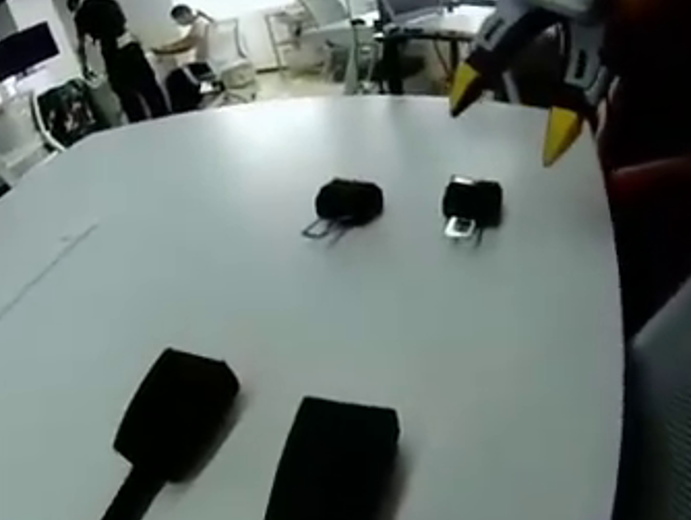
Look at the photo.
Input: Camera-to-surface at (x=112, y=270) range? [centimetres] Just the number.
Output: 41.0
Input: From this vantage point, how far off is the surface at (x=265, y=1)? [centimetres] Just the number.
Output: 373.0
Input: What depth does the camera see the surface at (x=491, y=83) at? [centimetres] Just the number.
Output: 33.2
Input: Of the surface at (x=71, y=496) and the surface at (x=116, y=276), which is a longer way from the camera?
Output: surface at (x=116, y=276)
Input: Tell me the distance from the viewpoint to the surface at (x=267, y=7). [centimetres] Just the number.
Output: 375.5
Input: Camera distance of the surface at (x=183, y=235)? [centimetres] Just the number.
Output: 43.7
